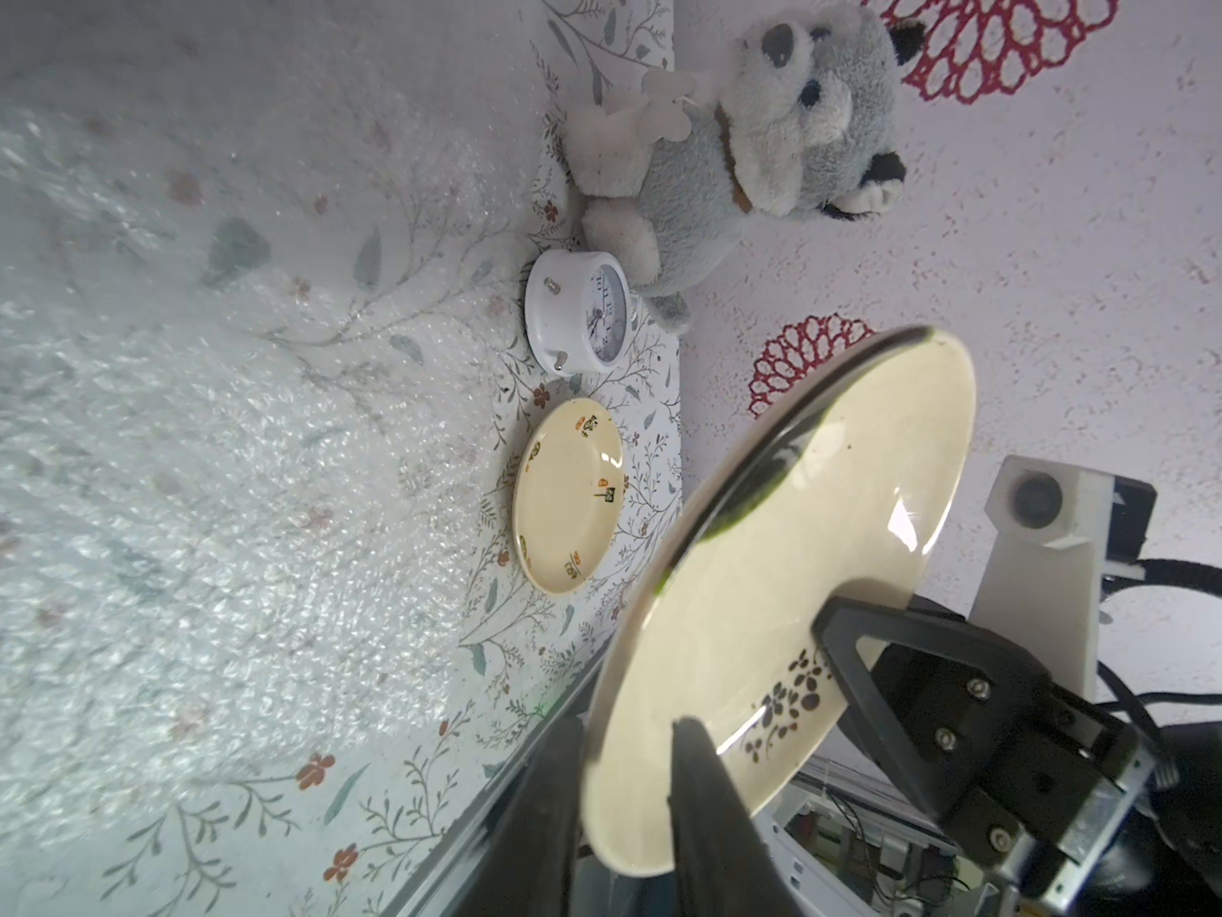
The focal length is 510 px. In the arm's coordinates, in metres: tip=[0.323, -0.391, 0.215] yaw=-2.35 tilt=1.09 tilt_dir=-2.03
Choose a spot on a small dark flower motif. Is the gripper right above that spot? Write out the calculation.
Small dark flower motif: at (320, 762)
Where the gripper would land: (160, 547)
Error right in the picture ≈ 0.047 m
Error up in the picture ≈ -0.123 m
Picture right, in the arm's axes = (cos(yaw), sin(yaw)) = (cos(-2.35), sin(-2.35)) = (-0.703, -0.711)
Picture up, in the arm's axes = (-sin(yaw), cos(yaw)) = (0.711, -0.703)
Move = error right × picture right + error up × picture up = 0.047 × (-0.703, -0.711) + (-0.123) × (0.711, -0.703) = (-0.120, 0.053) m
New position = tip + move = (0.323, -0.391) + (-0.120, 0.053) = (0.203, -0.338) m
Length of the move = √((-0.120)² + 0.053²) = 0.131 m
Lined up (within 0.02 m)? 0.131 ≥ 0.02, so no
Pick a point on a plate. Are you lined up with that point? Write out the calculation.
Plate: at (570, 475)
Where the gripper would land: (160, 547)
Error right in the picture ≈ 0.259 m
Error up in the picture ≈ -0.028 m (measured in the arm's xy plane; from this camera angle, the point appears above the landing spot)
Picture right, in the arm's axes = (cos(yaw), sin(yaw)) = (cos(-2.35), sin(-2.35)) = (-0.703, -0.711)
Picture up, in the arm's axes = (-sin(yaw), cos(yaw)) = (0.711, -0.703)
Move = error right × picture right + error up × picture up = 0.259 × (-0.703, -0.711) + (-0.028) × (0.711, -0.703) = (-0.202, -0.164) m
New position = tip + move = (0.323, -0.391) + (-0.202, -0.164) = (0.121, -0.555) m
Length of the move = √((-0.202)² + (-0.164)²) = 0.260 m
Lined up (within 0.02 m)? 0.260 ≥ 0.02, so no
